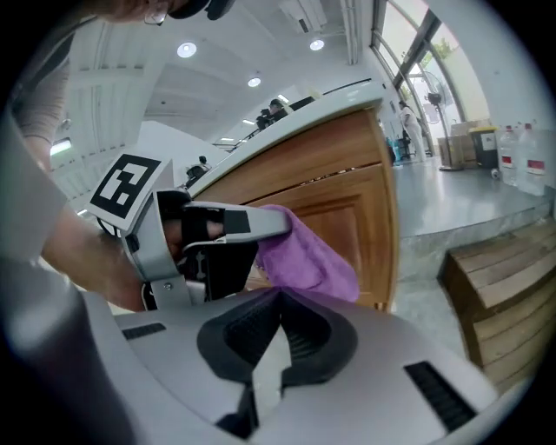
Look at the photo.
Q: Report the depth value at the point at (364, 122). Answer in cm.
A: About 12.7 cm.
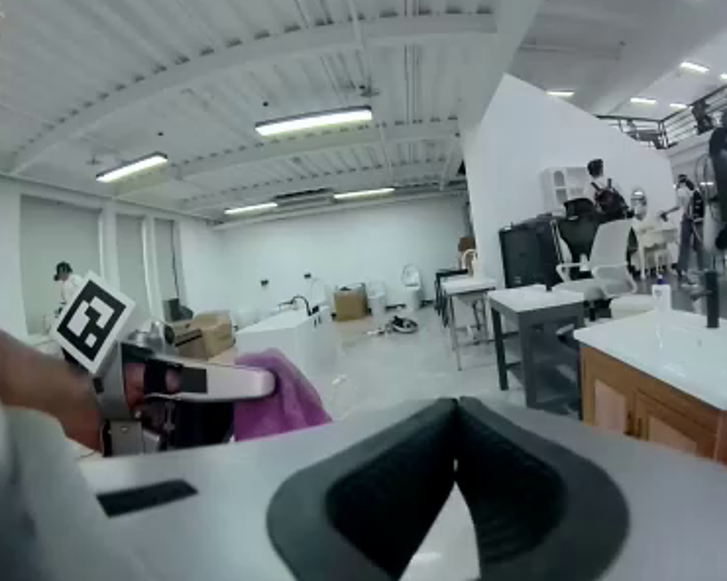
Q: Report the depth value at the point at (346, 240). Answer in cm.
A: About 584.3 cm.
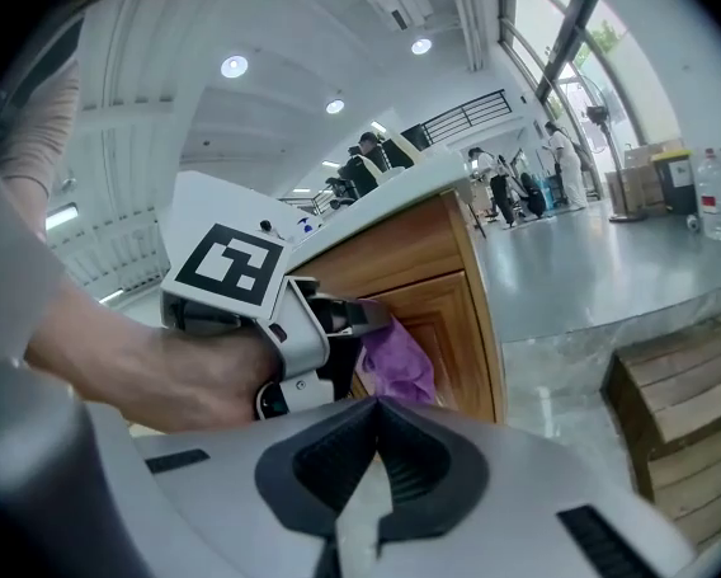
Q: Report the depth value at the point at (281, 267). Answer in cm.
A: About 12.4 cm.
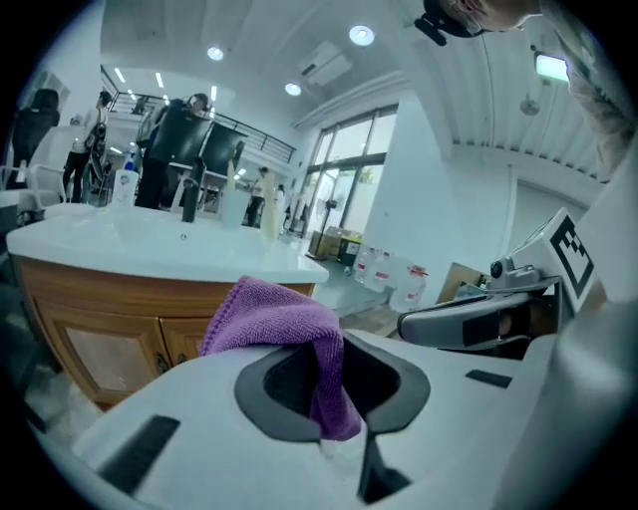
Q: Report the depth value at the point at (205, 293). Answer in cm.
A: About 19.1 cm.
